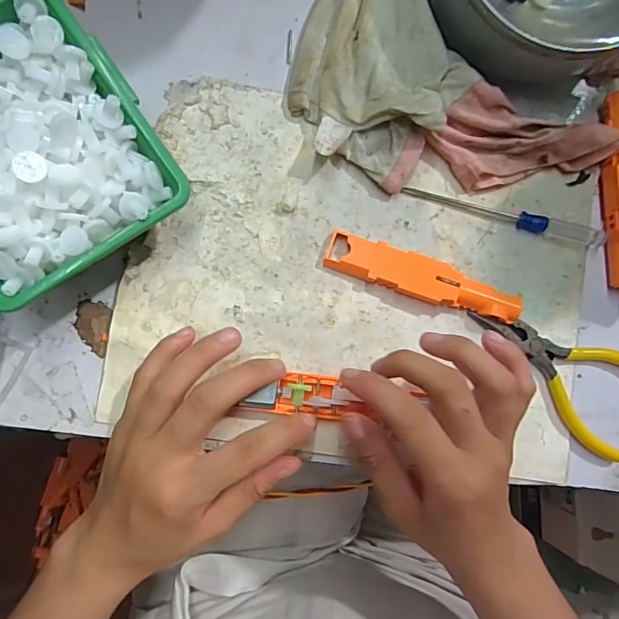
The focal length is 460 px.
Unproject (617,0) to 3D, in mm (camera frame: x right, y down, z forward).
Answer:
(168, -168, 259)

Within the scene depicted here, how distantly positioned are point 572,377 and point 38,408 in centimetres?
31.5

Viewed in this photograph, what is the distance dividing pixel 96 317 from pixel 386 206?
183 mm

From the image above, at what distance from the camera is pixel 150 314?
0.27m

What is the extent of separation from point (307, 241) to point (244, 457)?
131 millimetres

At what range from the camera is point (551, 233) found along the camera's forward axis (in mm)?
292

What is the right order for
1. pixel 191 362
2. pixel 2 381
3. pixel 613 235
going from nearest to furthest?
pixel 191 362 < pixel 2 381 < pixel 613 235

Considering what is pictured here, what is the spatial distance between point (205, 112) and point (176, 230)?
0.244 ft

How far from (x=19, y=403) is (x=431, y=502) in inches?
8.86

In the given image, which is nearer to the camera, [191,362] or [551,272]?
[191,362]

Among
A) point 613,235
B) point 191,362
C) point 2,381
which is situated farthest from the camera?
point 613,235

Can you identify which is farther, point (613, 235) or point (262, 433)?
point (613, 235)

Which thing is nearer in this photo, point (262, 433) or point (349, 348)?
point (262, 433)

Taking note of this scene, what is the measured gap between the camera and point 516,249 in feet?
0.95

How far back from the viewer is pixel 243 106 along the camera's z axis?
0.938 ft

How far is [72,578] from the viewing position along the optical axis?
23.3cm

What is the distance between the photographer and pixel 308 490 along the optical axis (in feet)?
1.17

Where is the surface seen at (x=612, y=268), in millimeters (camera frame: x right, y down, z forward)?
(188, -25, 285)

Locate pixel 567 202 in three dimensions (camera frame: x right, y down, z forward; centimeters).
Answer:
(16.5, -6.8, 29.6)

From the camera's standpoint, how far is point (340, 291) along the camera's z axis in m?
0.28

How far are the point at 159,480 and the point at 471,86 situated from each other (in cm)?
26.9

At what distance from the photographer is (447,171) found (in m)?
0.29

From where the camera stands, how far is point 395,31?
0.27 m
